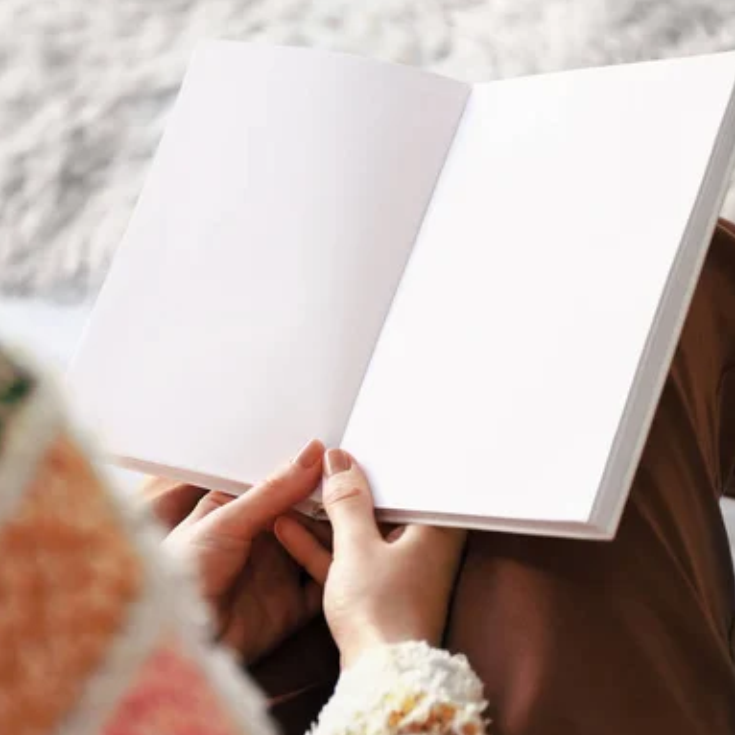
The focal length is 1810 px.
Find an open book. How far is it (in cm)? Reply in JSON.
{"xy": [415, 279], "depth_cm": 76.6}
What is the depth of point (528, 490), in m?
0.662
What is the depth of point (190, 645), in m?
0.405
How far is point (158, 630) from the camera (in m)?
0.401
